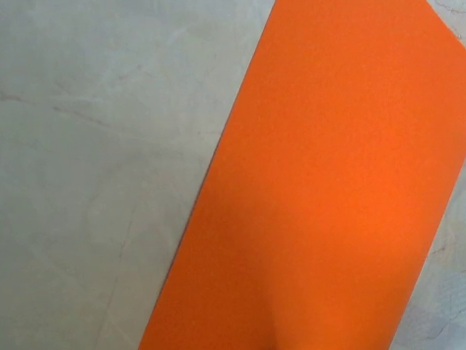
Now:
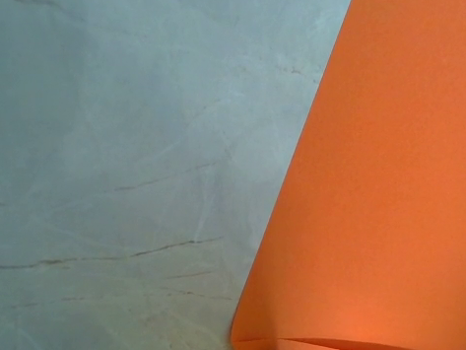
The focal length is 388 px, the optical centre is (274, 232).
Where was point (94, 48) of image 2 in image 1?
out of view
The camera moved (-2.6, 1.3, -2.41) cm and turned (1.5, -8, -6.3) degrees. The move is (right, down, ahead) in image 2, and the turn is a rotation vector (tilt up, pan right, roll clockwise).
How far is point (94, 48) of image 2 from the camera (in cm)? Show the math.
In image 1: out of view, so can't triangulate
Estimated depth ≈ 5.2 cm
